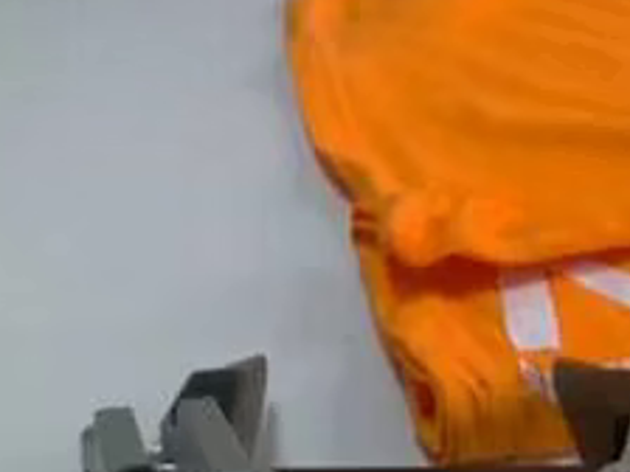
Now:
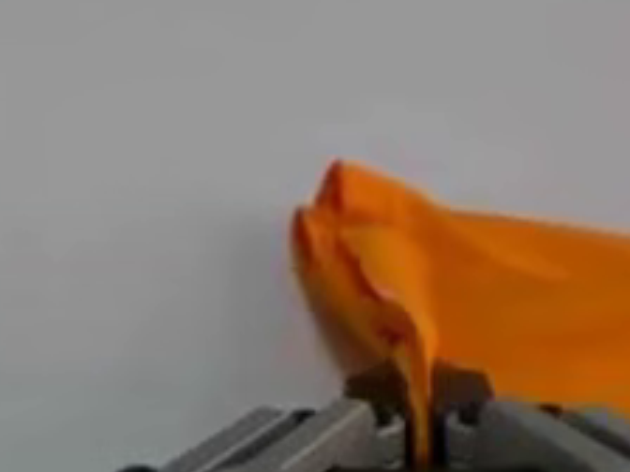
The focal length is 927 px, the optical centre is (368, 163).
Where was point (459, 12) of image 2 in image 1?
hidden
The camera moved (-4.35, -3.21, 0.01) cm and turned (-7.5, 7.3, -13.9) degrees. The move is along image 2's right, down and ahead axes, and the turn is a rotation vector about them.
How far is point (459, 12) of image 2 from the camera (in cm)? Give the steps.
Same point in image 1: hidden, so can't triangulate
Depth by eye ≈ 41.2 cm
